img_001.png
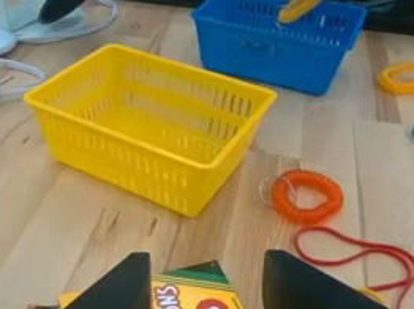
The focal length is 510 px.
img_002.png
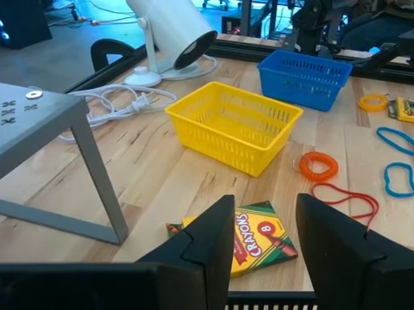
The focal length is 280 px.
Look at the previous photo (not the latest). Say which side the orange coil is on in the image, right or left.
right
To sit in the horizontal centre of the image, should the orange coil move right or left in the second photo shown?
left
